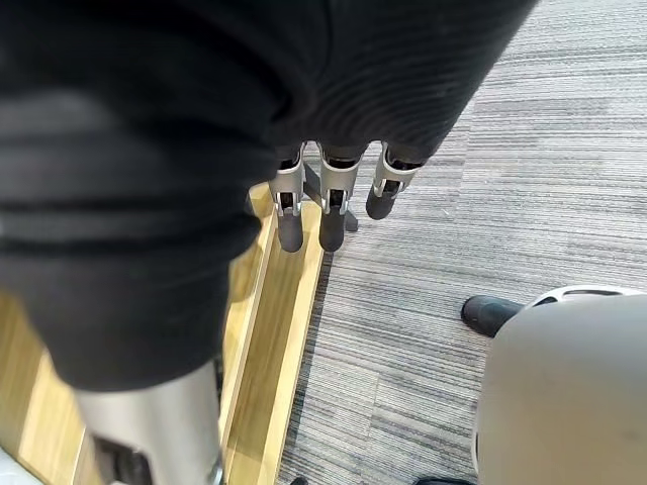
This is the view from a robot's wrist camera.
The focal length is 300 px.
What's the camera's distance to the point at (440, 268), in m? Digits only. 0.532
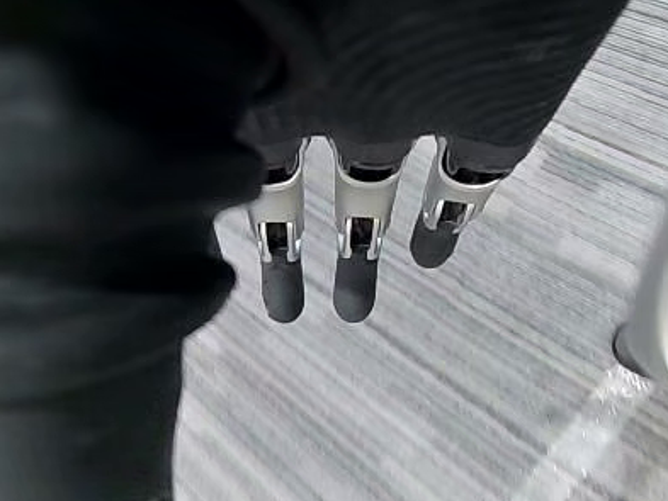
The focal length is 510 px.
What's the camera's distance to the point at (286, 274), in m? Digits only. 0.166
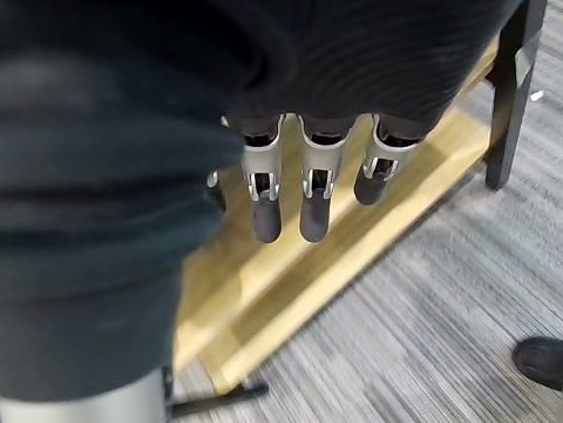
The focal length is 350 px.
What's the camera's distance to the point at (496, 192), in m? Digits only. 0.559
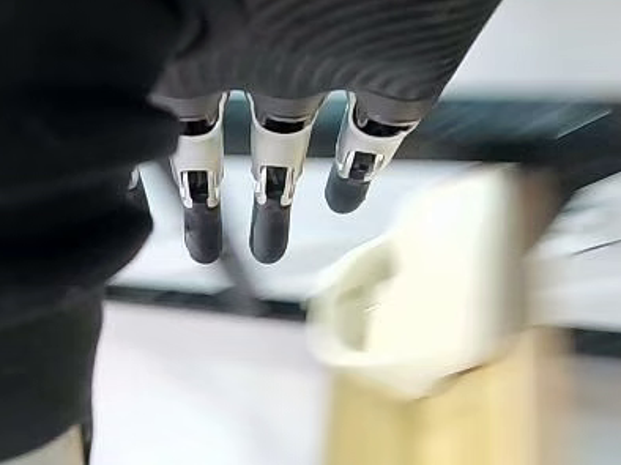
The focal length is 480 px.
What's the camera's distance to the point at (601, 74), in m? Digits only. 0.279
